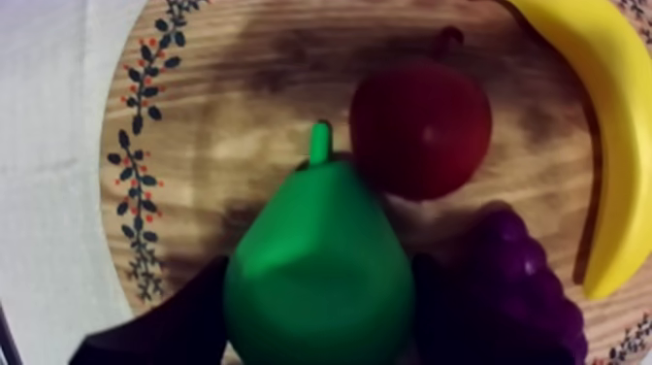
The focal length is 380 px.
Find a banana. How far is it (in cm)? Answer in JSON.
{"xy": [610, 147], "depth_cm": 12.3}
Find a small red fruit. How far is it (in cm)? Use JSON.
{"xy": [418, 127], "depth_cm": 10.5}
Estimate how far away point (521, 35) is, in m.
0.14
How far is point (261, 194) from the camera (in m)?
0.15
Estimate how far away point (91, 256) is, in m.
0.16
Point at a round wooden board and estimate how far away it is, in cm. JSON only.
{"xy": [194, 127], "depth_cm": 14.3}
